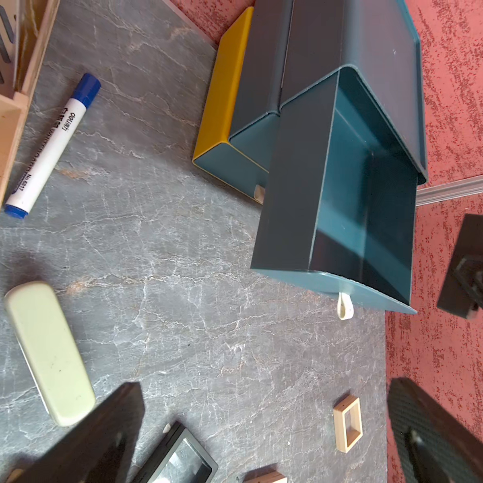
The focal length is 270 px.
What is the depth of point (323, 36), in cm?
22.6
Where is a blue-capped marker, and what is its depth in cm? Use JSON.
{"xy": [21, 200], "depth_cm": 21.6}
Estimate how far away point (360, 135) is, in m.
0.343
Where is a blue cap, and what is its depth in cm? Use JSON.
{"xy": [88, 87], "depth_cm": 26.1}
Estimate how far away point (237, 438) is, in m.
0.356
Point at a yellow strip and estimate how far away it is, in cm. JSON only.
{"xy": [225, 81], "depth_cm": 34.1}
